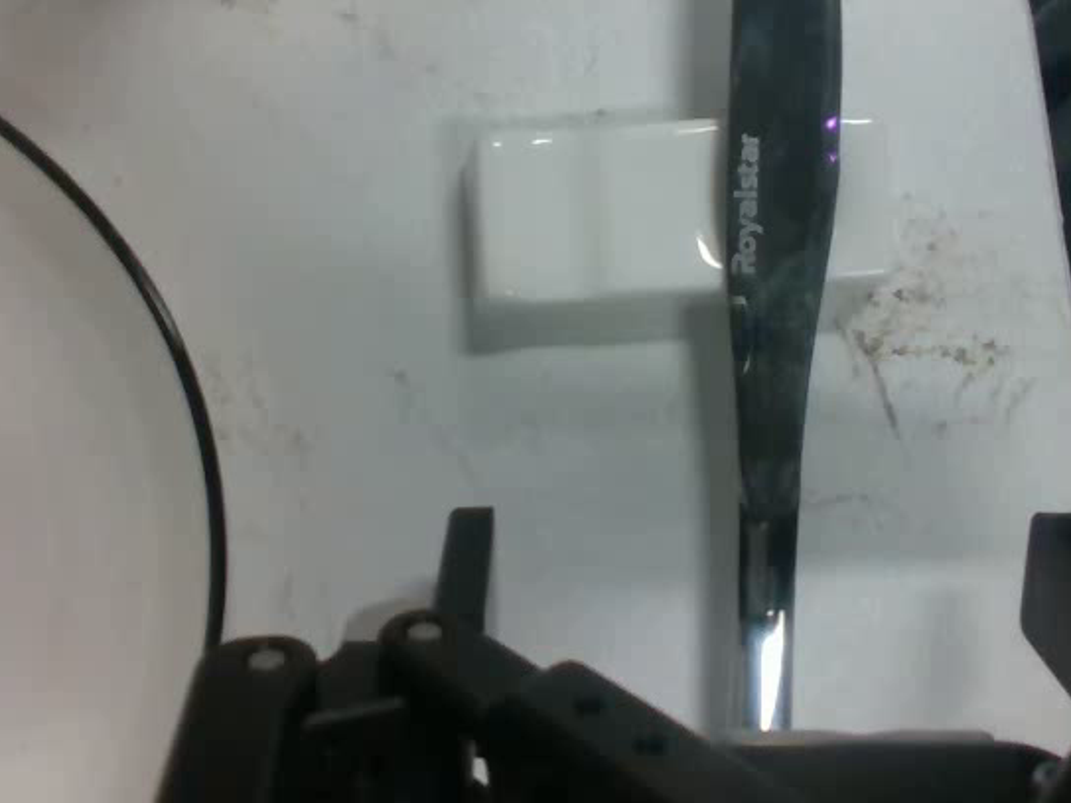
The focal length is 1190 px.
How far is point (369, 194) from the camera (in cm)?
21.8
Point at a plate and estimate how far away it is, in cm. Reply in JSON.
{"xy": [71, 508], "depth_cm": 20.6}
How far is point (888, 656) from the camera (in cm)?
21.3
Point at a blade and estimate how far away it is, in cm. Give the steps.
Position in the image: (785, 8)
Opposite edges: (727, 291), (820, 293)
Span in pixels = sqrt((820 - 727)^2 + (293 - 291)^2) = 93 px
Actual span: about 1.5 cm
Depth = focal length * actual span / span in pixels = 1190 * 1.5 / 93 = 19.2 cm
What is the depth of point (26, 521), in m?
0.206
